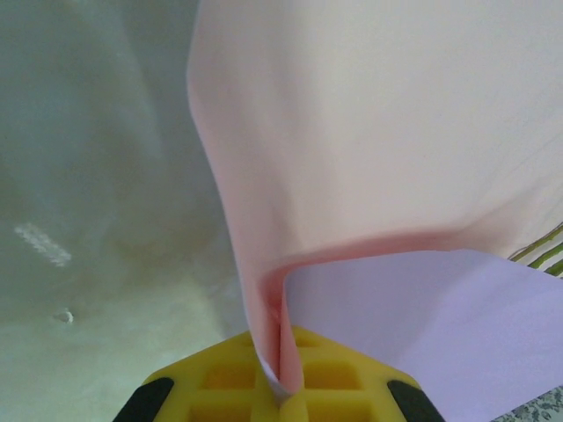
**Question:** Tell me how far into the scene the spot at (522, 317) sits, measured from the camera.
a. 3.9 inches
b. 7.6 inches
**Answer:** b

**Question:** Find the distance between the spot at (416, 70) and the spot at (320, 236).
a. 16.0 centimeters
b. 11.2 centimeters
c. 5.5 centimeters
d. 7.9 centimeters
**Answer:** c

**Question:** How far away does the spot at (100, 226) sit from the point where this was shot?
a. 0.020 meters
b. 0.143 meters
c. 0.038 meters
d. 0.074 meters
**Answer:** d

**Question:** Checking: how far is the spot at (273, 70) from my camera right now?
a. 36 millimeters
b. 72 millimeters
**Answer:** b

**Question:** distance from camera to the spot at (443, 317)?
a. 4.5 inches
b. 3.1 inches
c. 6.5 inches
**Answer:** c

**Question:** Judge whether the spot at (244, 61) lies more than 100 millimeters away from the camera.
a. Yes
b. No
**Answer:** b

